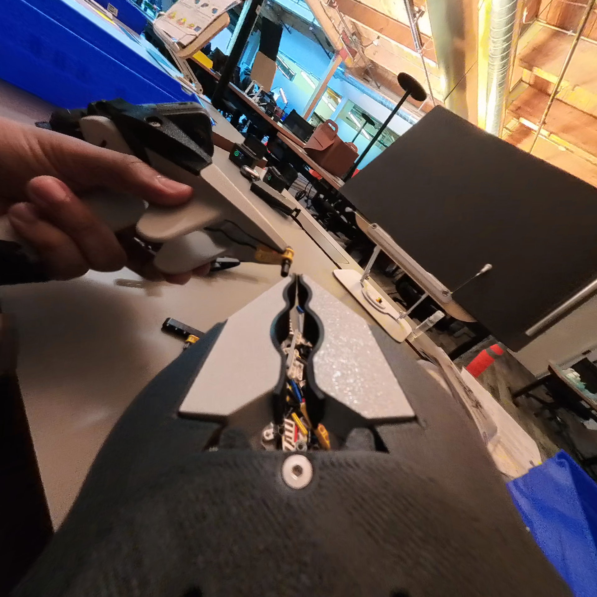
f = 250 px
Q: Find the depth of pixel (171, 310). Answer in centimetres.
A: 24.4 centimetres, roughly.
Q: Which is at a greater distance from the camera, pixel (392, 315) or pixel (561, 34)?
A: It's pixel (561, 34).
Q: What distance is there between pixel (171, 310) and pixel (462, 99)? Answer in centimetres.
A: Roughly 583.7 centimetres.
